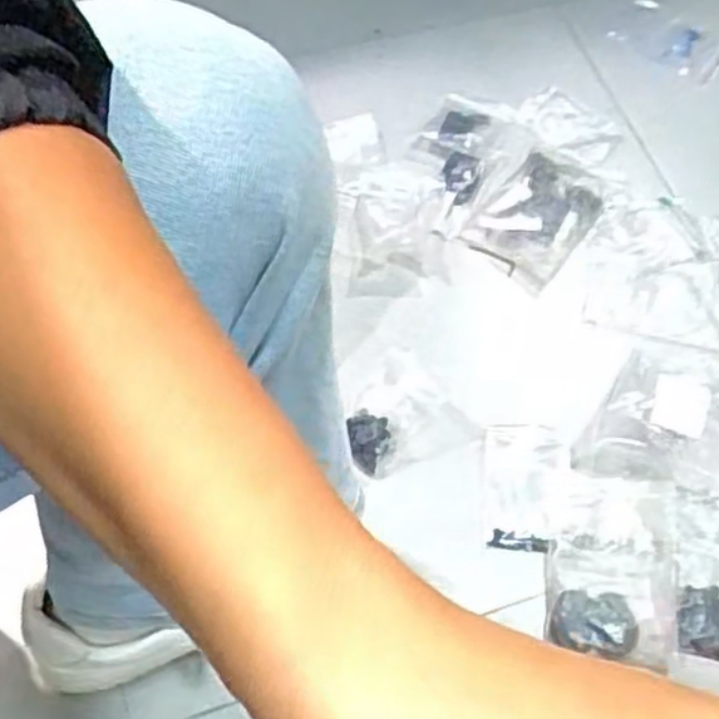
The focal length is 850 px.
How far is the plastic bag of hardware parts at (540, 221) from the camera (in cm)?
78.5
